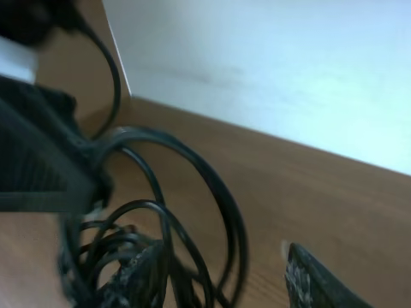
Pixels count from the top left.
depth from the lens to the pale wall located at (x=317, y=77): 62.0 cm
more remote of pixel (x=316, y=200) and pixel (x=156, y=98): pixel (x=156, y=98)
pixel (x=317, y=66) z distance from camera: 60.5 cm
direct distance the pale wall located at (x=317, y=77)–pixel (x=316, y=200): 27.9 cm
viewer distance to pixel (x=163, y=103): 102.5 cm
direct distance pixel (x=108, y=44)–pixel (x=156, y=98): 25.0 cm
